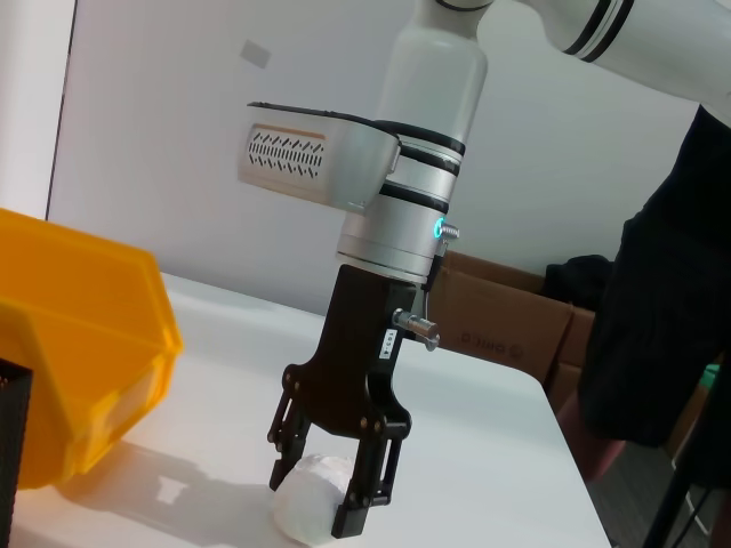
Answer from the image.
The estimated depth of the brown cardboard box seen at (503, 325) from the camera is two thousand seven hundred eight millimetres.
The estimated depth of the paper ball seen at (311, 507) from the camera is four hundred six millimetres.
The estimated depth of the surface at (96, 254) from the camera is four hundred seventy-five millimetres.
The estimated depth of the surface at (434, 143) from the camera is three hundred eighty-one millimetres.
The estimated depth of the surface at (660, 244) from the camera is one thousand two hundred thirty-one millimetres.
